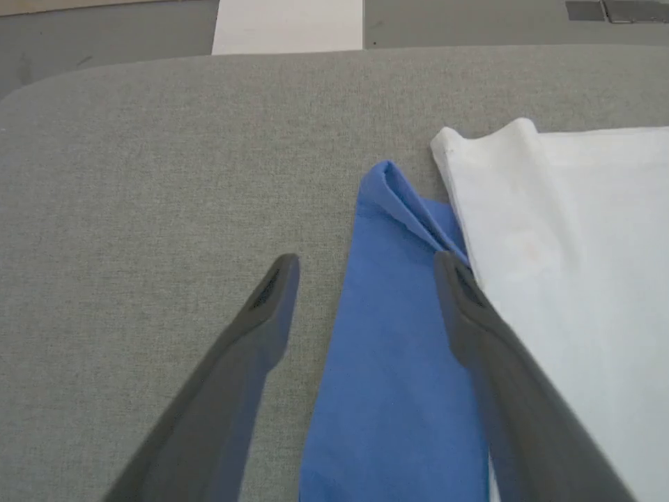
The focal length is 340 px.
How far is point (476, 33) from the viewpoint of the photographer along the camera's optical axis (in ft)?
2.124

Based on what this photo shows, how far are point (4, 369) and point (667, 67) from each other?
18.72 inches

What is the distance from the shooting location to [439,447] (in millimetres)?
167

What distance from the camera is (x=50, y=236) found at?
0.226m

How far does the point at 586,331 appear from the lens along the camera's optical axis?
167mm

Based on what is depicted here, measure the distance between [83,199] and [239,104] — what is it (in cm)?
12.0

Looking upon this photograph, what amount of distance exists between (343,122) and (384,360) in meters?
0.148

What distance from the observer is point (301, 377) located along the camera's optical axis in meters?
0.184

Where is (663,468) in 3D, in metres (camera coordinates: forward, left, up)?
(0.152, -0.160, -0.106)

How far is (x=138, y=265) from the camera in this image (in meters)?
0.211

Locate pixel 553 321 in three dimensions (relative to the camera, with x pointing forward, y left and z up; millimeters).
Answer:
(170, -113, -36)

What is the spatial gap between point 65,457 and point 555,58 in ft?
1.288

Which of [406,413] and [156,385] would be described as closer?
[406,413]

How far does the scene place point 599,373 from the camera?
0.533ft

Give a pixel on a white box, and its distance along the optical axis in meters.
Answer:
(289,28), 0.507 meters

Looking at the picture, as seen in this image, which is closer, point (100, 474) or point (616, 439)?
point (616, 439)

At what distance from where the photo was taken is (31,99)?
0.265m

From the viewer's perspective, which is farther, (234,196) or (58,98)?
(58,98)
